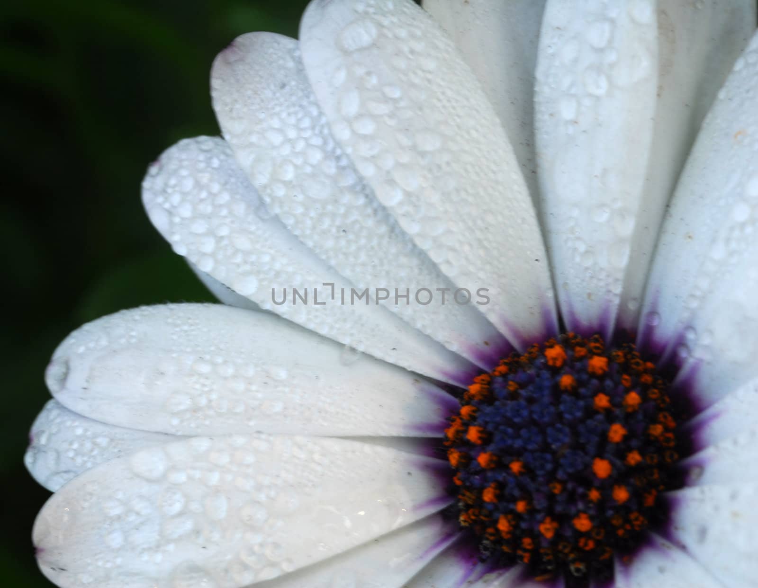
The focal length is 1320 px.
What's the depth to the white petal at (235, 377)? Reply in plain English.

The z-distance from the camera to the white petal at (235, 377) is 0.076m.

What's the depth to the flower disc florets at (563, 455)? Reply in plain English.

The z-distance from the camera to the flower disc florets at (563, 455) is 0.072m.

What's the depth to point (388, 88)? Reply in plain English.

The z-distance from the camera to point (388, 88) is 0.073m.

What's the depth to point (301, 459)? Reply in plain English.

The z-distance from the camera to point (301, 459) is 0.073m.

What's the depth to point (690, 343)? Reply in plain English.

The z-distance from the camera to point (690, 343) is 0.071m.

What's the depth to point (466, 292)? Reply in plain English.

The z-distance from the camera to point (466, 292) is 0.077m.

